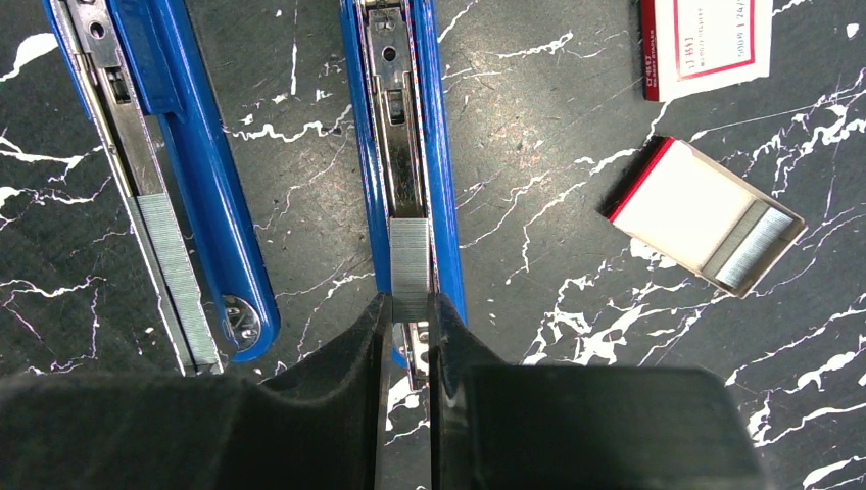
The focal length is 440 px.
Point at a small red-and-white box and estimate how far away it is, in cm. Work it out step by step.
Location: (708, 36)
Endpoints: (644, 51), (769, 51)
Apparent size = 769 − 644 = 125 px
Actual size ≈ 4.1 cm
Depth = focal length × actual size ÷ apparent size = 440 × 4.1 ÷ 125 = 14.4 cm
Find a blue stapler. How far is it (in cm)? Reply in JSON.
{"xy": [128, 40], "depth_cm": 12.9}
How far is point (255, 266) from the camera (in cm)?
18.0
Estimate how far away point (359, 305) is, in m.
0.195
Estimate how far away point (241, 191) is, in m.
0.174
